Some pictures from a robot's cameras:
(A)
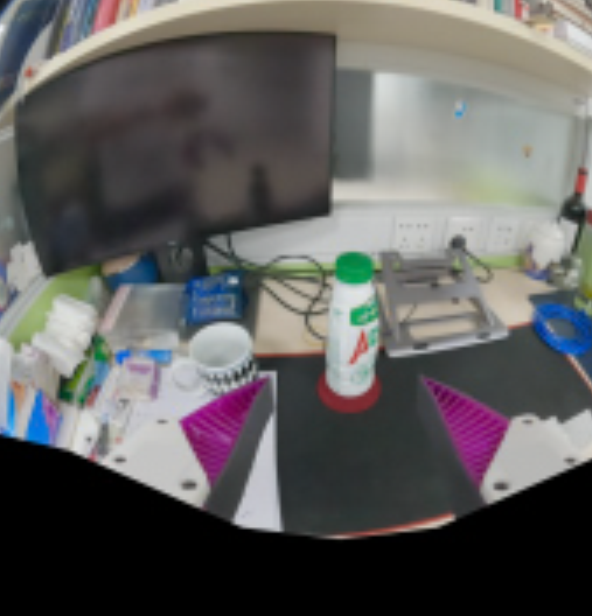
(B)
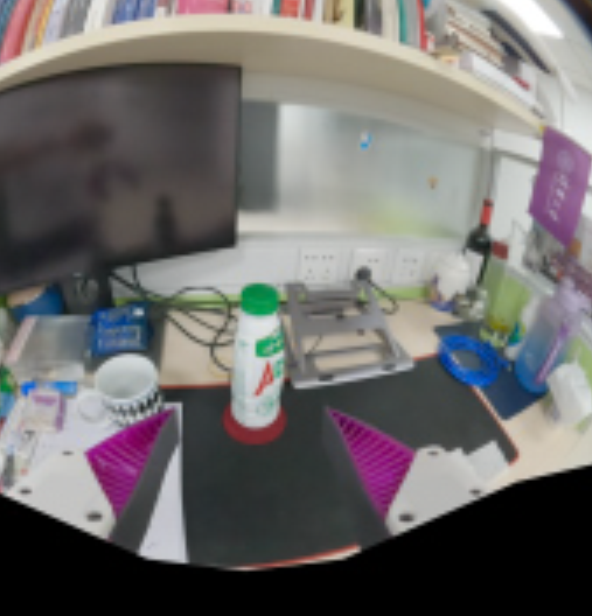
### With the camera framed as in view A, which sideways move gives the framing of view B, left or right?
Right.

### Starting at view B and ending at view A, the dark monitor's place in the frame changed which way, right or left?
Right.

